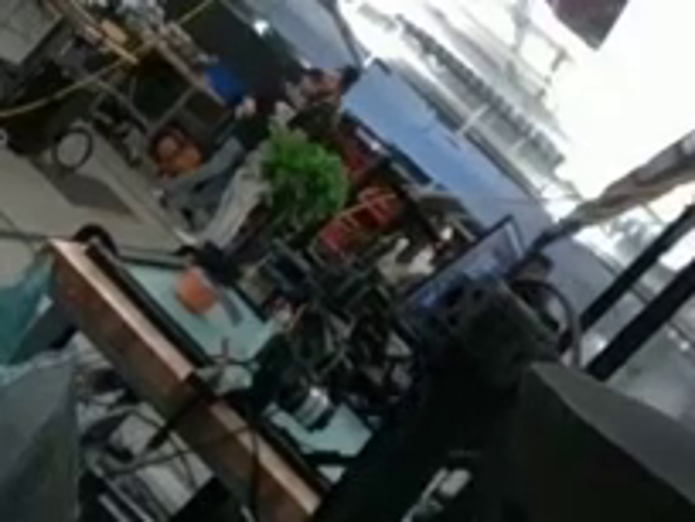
camera range to the spot at (604, 223) (m) = 4.8
point-to-point distance the spot at (536, 1)–the spot at (35, 49) (m) = 2.4
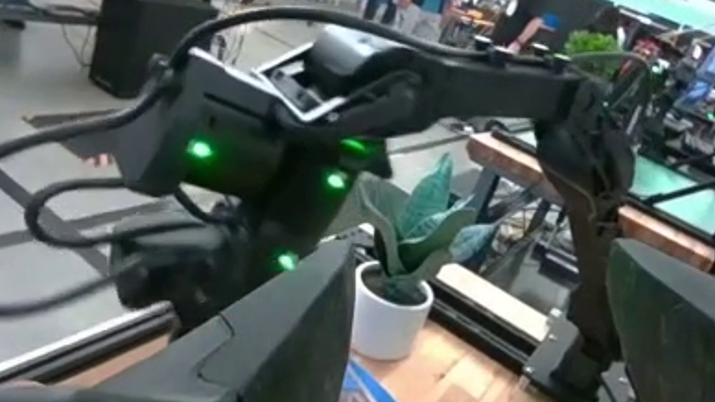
camera range to the spot at (203, 128) (m) = 0.3
point-to-point distance the spot at (498, 321)–the spot at (553, 115) (m) = 0.5
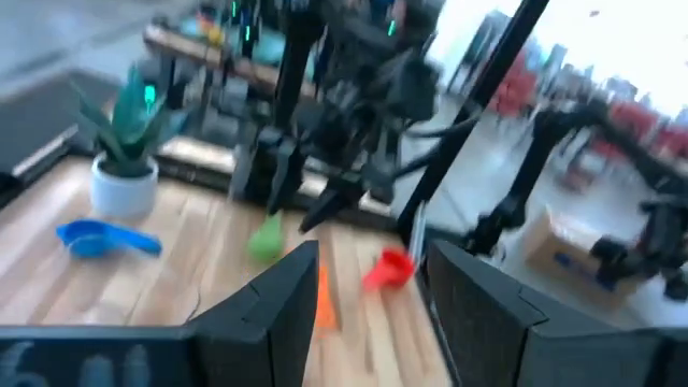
camera range to the spot at (417, 74) (m) = 0.4
point-to-point distance the spot at (74, 170)–the spot at (527, 254) (m) = 3.2
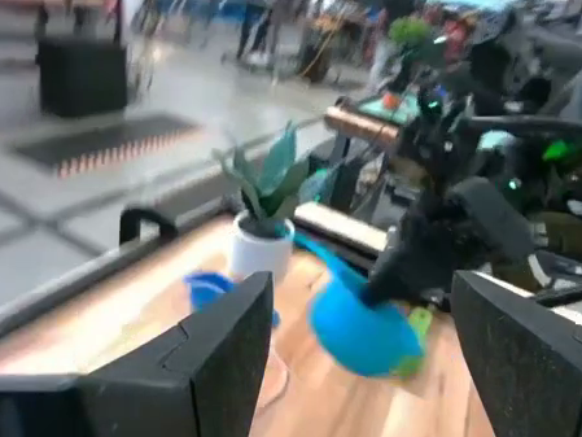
camera range to the spot at (371, 359) (m) = 0.3
point-to-point distance the spot at (371, 359)–the spot at (166, 357) (m) = 0.2
